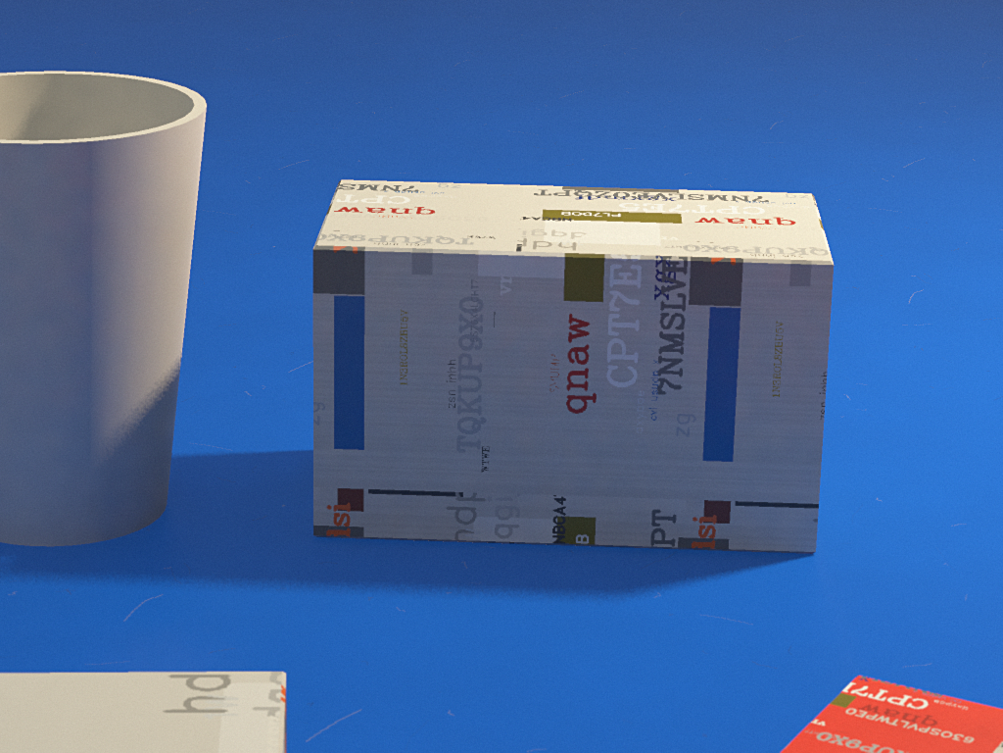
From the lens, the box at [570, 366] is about 65.4 cm away.
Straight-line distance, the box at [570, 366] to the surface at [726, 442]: 4.3 cm.
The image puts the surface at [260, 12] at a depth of 132.1 cm.
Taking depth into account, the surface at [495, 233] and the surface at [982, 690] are 16.5 cm apart.
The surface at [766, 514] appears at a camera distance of 66.5 cm.
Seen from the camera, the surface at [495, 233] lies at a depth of 66.1 cm.
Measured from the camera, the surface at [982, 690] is 59.5 cm away.
